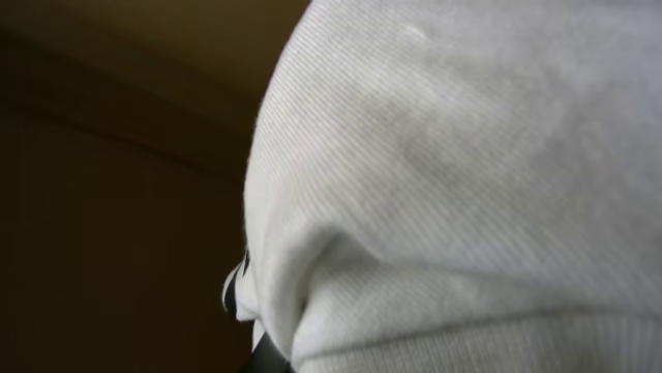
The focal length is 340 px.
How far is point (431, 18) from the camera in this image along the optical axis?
70mm

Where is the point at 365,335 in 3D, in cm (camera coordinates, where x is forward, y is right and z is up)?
(5.7, 0.6, -2.5)

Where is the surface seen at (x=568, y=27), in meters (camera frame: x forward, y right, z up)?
(0.065, 0.047, 0.031)

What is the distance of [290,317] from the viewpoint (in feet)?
0.221

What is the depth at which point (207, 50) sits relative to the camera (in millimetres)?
340

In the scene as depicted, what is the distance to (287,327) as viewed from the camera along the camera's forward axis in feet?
0.221

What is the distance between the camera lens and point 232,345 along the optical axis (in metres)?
0.379

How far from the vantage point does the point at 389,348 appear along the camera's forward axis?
5.6cm

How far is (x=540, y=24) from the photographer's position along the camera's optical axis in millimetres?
66

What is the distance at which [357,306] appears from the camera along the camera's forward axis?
0.195 feet

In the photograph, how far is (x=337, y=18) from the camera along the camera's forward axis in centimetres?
7.5
